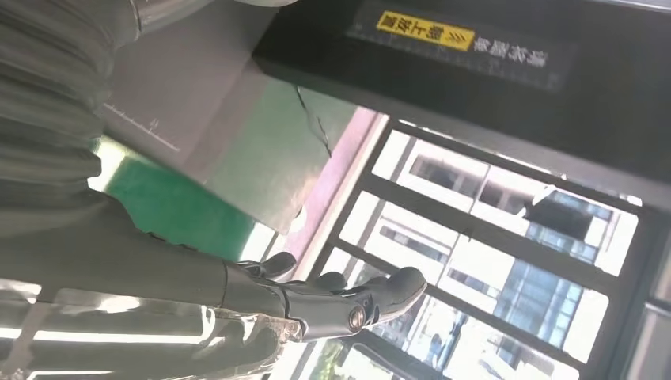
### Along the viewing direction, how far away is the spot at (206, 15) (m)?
0.310m

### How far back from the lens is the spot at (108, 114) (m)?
0.278m

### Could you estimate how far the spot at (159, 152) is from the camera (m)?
0.338m

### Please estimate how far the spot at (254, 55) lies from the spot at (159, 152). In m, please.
0.143m

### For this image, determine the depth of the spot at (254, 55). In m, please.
0.382m

